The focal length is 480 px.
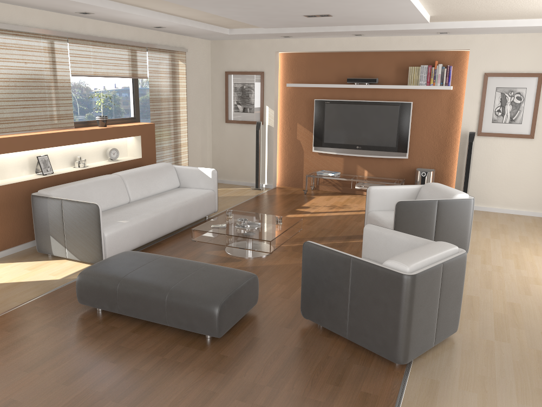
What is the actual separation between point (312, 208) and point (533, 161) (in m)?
3.18

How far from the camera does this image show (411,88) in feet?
23.8

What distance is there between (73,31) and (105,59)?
570 mm

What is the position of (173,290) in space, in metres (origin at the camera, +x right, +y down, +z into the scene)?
(-0.70, 0.62, 3.43)

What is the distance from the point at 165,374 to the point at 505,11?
16.5 feet

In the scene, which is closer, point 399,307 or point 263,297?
point 399,307

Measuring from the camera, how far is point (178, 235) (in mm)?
5758

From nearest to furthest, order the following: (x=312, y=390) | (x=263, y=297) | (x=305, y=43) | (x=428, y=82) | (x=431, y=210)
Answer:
1. (x=312, y=390)
2. (x=263, y=297)
3. (x=431, y=210)
4. (x=428, y=82)
5. (x=305, y=43)

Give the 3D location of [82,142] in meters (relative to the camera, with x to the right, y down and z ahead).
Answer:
(-2.28, -0.74, 5.79)

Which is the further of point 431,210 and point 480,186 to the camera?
point 480,186

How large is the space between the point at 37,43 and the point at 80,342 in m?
3.45

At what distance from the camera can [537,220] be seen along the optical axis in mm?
6668

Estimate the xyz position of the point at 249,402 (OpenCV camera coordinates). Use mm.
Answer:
(-124, 1137, 2740)

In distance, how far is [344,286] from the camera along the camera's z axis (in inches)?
130

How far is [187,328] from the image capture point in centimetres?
339

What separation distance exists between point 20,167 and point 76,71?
51.3 inches

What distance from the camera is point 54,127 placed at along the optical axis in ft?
18.0

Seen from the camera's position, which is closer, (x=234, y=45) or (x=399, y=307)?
(x=399, y=307)

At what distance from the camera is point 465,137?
706 cm

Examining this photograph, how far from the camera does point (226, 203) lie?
24.1ft

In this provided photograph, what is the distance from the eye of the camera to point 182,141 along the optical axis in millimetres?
7897

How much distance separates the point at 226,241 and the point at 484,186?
4.24 m

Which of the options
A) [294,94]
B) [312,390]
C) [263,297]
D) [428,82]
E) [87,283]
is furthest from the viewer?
[294,94]
